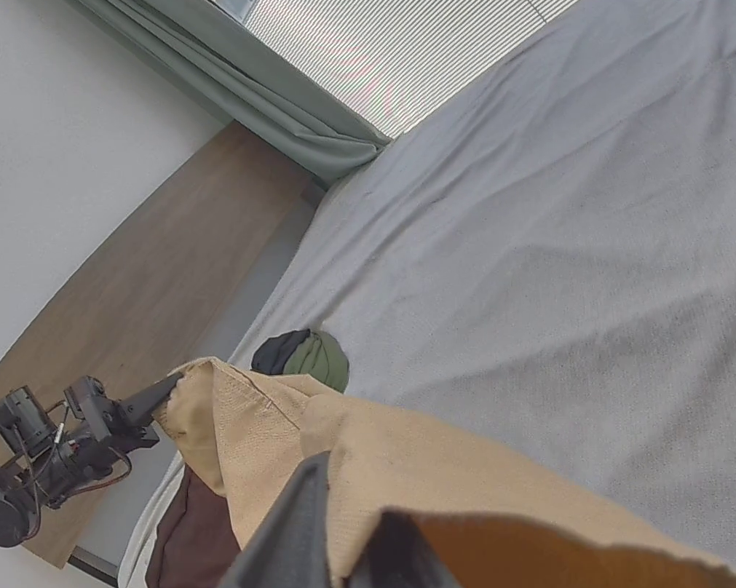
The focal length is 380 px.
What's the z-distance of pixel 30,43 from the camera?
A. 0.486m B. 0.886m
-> B. 0.886m
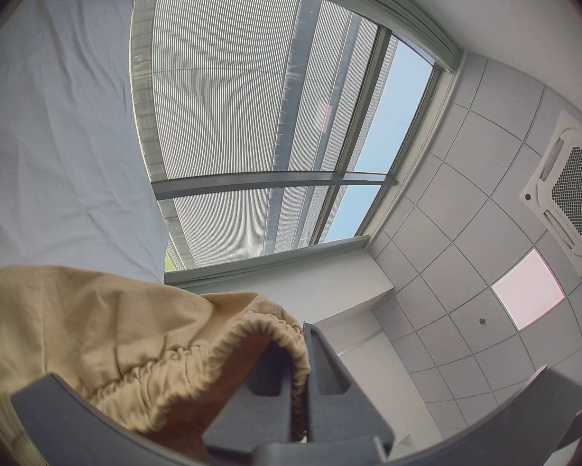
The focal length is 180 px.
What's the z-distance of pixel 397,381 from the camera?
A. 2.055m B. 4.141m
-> A. 2.055m
